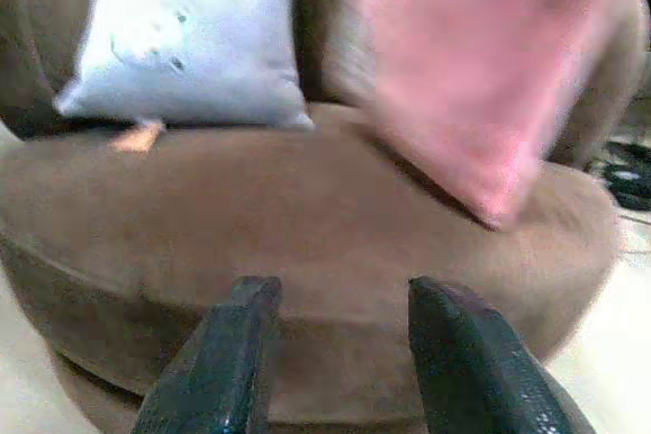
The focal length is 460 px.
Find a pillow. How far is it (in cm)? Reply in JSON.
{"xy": [187, 52], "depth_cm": 49.0}
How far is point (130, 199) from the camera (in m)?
0.420
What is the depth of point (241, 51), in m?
0.510
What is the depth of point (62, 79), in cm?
53.4
